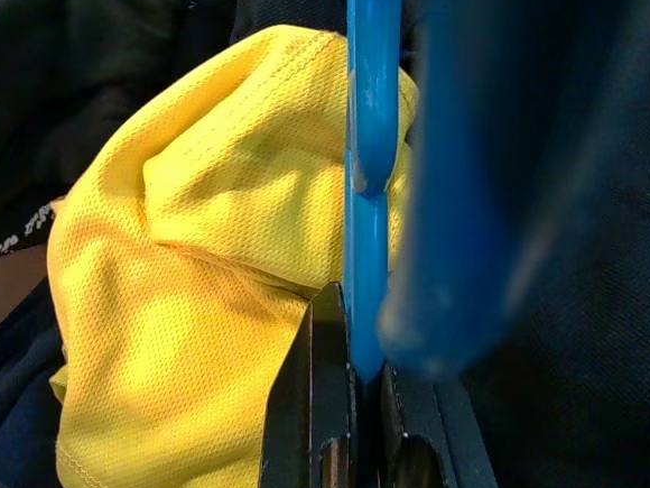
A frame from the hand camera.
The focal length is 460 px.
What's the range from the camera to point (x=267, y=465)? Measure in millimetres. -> 63 millimetres
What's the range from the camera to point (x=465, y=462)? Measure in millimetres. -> 64 millimetres
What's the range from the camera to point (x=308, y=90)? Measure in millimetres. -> 107 millimetres
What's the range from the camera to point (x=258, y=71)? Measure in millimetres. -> 111 millimetres
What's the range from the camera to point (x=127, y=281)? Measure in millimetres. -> 123 millimetres
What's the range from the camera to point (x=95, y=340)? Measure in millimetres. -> 121 millimetres
